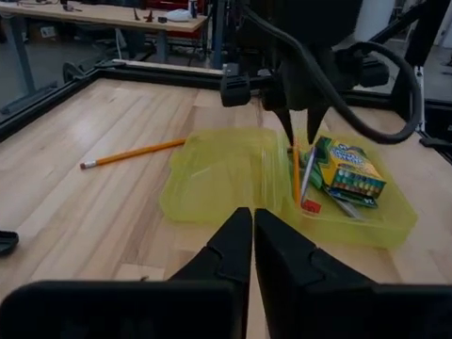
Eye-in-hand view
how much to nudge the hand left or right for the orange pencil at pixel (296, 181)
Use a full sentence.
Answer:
Lining my fingers up with the orange pencil at pixel (296, 181) takes a sideways move of 78 mm right.
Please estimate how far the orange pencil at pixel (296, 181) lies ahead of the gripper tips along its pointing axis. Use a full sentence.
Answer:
The forward offset of the orange pencil at pixel (296, 181) from the gripper's fingertips along the gripper's pointing direction is 283 mm.
